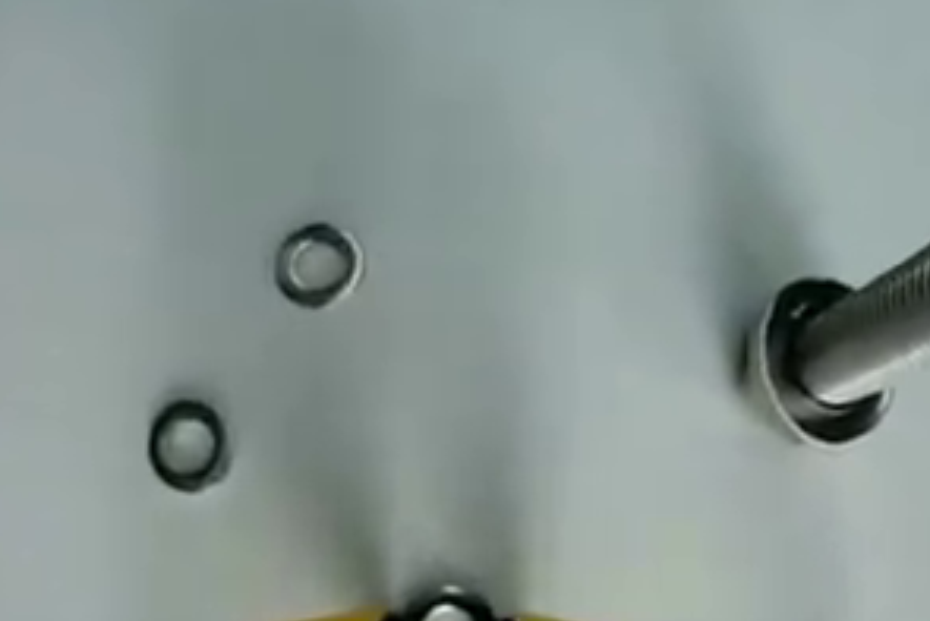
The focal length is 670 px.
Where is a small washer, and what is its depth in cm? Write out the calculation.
Location: (187, 439)
Edges: (189, 401), (189, 490)
Size in pixels = 490 - 401 = 89 px
Real size ≈ 1.8 cm
Depth = focal length × real size / size in pixels = 670 × 1.8 / 89 = 13.6 cm
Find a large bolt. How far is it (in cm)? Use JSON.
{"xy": [830, 345], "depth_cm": 10.5}
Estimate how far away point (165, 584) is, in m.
0.12
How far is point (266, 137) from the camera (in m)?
0.15
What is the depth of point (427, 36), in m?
0.16
